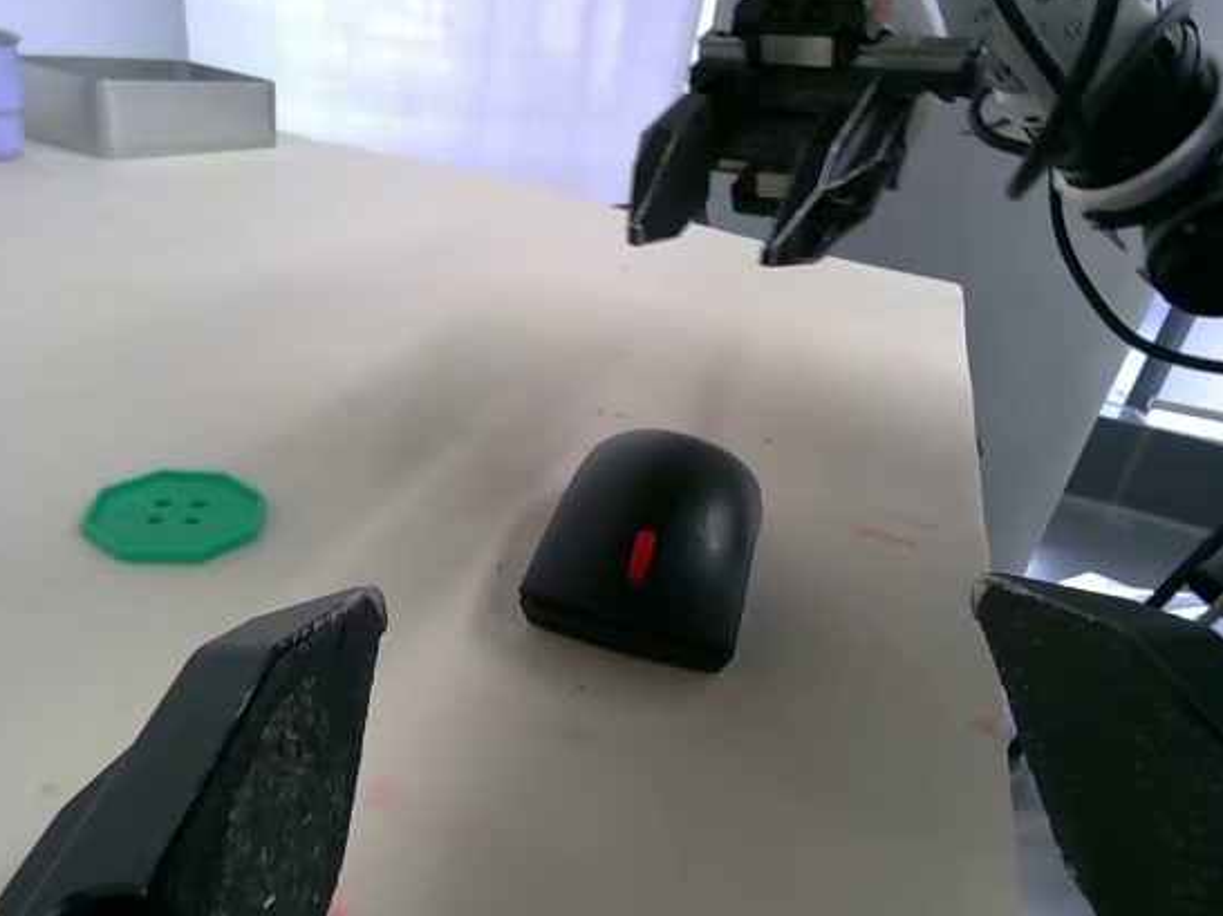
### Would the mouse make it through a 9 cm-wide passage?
yes

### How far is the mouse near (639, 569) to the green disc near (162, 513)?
about 14.2 cm

